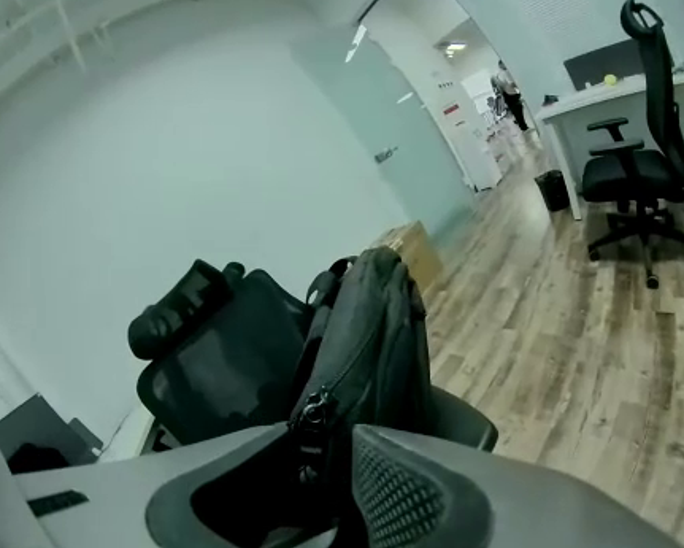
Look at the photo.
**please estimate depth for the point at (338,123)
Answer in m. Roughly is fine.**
2.07 meters, roughly.

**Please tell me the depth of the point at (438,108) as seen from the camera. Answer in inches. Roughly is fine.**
105 inches or so.

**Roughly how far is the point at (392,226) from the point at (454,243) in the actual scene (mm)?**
About 656 millimeters.

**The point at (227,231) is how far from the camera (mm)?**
I'd say 1565 millimeters.

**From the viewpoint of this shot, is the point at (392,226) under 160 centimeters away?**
No

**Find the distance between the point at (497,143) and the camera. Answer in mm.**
It's about 3219 millimeters away.

